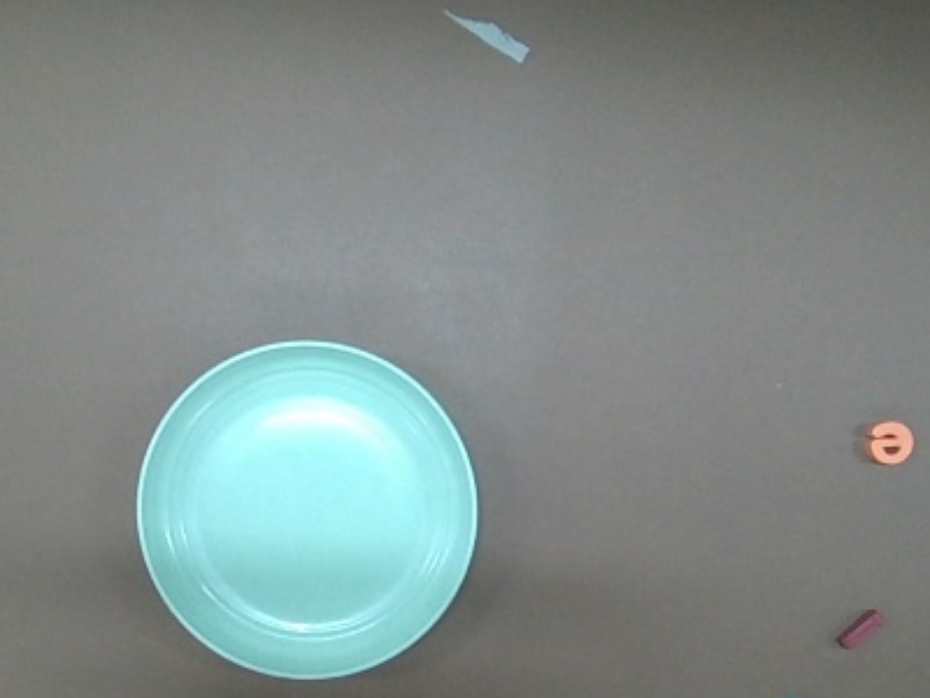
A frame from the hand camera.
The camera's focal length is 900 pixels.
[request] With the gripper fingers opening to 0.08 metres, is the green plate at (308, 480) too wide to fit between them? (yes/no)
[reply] yes
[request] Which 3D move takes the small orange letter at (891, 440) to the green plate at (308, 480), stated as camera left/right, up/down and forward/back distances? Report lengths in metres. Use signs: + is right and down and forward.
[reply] [-0.346, +0.023, +0.008]
